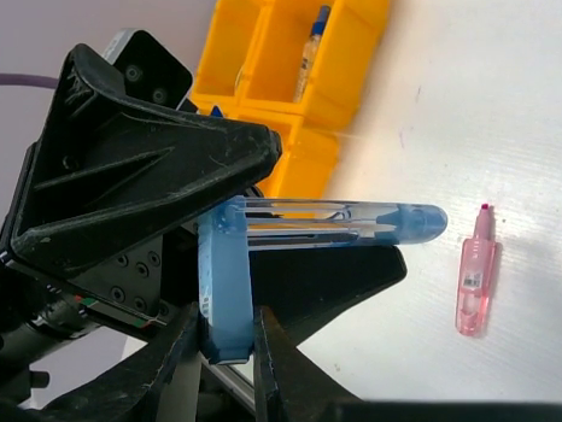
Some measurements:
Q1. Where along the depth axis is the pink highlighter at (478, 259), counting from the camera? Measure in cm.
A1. 40 centimeters

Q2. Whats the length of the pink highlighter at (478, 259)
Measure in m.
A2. 0.11 meters

